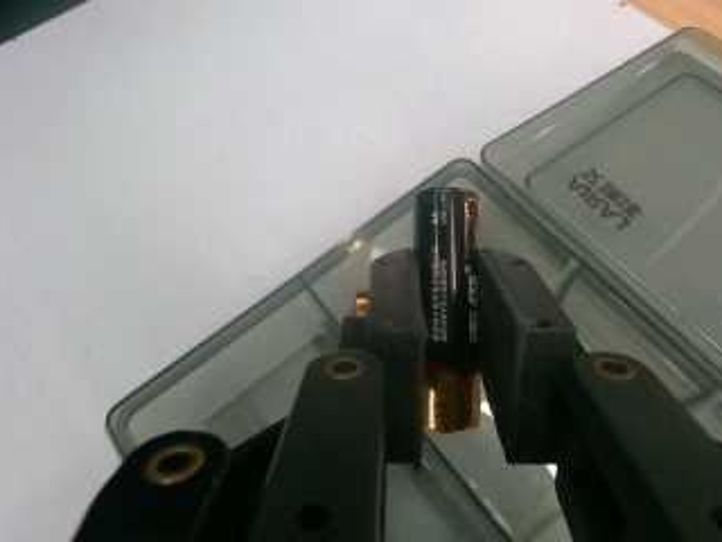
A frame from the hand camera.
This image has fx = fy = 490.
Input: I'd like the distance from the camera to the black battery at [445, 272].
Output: I'd say 10.1 centimeters.
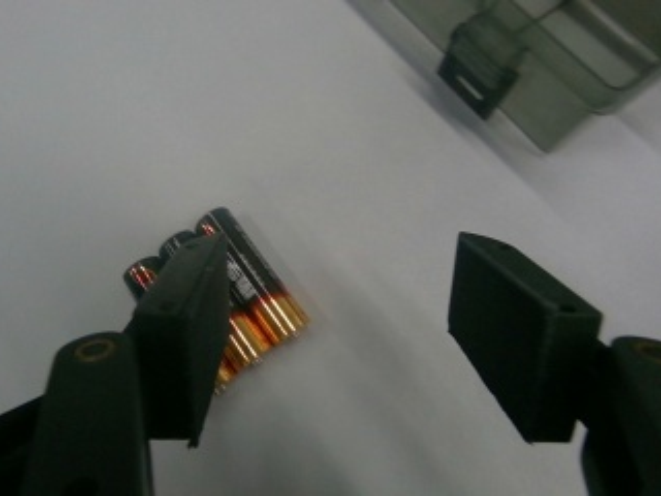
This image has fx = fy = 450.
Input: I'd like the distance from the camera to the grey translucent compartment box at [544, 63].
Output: I'd say 14.1 centimeters.
